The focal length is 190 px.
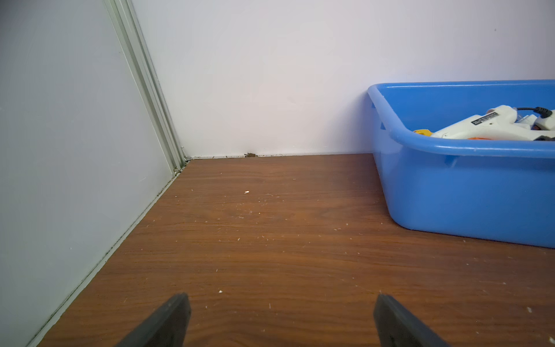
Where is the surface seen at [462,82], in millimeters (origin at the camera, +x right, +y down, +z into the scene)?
(351, -186, 370)

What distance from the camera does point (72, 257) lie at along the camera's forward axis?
27.4 centimetres

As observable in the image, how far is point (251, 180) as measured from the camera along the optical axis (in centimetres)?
38.7

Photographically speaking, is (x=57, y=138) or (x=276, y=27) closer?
(x=57, y=138)

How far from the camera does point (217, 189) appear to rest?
0.37 metres

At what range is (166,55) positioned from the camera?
15.91 inches

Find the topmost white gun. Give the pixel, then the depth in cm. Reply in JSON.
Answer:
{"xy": [480, 126], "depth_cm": 25.5}

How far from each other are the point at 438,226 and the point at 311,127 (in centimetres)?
30.6

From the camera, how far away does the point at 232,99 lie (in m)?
0.44

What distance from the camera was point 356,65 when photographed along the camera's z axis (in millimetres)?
388

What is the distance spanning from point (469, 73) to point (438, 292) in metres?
0.42

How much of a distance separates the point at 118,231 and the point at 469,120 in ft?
1.89

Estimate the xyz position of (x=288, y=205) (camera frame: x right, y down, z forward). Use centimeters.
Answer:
(1.8, 3.0, 32.0)

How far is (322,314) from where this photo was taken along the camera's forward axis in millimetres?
188

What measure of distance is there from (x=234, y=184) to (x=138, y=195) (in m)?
0.20

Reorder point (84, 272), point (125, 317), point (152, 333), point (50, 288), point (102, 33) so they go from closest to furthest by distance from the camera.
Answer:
1. point (152, 333)
2. point (125, 317)
3. point (50, 288)
4. point (84, 272)
5. point (102, 33)

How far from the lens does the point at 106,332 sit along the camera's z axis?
0.19m

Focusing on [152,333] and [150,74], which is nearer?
[152,333]
